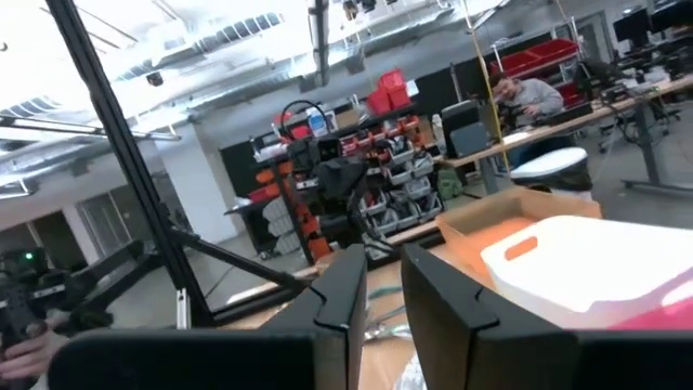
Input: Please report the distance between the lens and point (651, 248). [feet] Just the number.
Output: 1.2
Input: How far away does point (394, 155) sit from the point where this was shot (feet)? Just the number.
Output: 7.5
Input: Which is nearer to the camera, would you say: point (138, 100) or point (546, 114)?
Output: point (546, 114)
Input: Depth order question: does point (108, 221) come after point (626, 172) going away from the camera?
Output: yep
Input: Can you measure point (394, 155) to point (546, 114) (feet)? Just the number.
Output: 3.9
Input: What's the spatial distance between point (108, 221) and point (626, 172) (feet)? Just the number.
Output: 19.7
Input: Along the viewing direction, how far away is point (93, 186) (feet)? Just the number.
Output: 15.4
